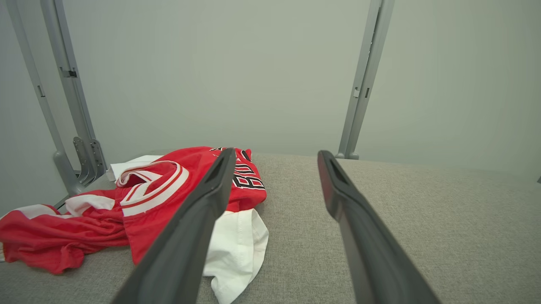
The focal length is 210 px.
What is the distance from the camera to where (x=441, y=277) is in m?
0.220

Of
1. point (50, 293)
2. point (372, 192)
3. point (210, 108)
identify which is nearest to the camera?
point (50, 293)

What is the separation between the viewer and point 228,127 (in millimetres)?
684

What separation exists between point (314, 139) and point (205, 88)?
406 mm

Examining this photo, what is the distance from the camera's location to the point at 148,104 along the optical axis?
2.122 feet

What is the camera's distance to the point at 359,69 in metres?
0.648

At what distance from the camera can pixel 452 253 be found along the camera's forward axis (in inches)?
9.69

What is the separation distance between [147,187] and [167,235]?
7.94 inches

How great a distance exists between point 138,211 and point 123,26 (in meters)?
0.576

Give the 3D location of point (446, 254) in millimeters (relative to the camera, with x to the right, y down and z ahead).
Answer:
(219, 136, 245)

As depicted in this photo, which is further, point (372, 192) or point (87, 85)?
point (87, 85)

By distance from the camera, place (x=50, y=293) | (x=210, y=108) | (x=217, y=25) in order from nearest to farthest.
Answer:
(x=50, y=293) < (x=217, y=25) < (x=210, y=108)

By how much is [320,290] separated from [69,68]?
844mm

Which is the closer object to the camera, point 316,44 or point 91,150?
point 316,44

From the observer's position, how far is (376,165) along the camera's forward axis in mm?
451

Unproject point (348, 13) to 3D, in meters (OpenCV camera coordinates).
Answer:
(0.219, -0.375, 0.571)

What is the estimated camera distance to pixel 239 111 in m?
0.662

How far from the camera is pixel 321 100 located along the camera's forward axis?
2.229 feet

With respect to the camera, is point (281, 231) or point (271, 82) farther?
point (271, 82)

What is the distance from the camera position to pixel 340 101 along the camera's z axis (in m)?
0.689

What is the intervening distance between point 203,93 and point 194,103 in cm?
4.4

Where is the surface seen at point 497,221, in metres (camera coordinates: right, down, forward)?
(0.358, 0.119, 0.303)

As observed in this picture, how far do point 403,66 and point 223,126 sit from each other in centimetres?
61.1
